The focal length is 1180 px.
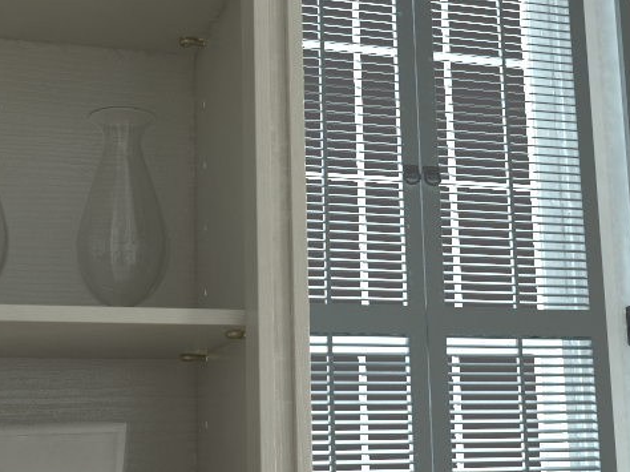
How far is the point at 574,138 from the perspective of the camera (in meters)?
2.69

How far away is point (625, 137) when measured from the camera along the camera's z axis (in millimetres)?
2742

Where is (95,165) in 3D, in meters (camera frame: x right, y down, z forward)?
(-0.28, -0.09, 1.51)

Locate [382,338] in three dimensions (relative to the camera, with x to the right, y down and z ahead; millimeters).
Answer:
(145, 221, 2545)

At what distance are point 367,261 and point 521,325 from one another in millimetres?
372

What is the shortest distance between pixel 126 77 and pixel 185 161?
13 centimetres

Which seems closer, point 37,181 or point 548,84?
point 37,181

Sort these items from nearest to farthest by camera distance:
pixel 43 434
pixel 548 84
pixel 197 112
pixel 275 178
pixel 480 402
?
pixel 275 178, pixel 43 434, pixel 197 112, pixel 480 402, pixel 548 84

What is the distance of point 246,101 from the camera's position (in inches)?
47.8

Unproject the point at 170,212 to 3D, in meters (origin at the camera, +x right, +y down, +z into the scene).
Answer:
(-0.19, -0.03, 1.53)

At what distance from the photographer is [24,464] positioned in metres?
1.25

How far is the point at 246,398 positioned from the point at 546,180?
1.62 m

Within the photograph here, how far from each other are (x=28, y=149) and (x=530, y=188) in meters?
1.42

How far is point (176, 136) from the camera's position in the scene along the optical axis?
155cm

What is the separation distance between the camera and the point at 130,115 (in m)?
1.35

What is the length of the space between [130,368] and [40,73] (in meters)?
0.40

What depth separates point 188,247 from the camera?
153 cm

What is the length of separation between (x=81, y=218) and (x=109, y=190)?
0.15 feet

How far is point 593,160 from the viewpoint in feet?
8.80

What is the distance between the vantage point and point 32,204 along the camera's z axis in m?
1.47

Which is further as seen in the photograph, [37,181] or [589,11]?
[589,11]

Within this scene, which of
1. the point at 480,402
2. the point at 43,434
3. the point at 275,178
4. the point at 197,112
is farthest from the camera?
the point at 480,402

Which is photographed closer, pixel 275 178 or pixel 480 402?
pixel 275 178
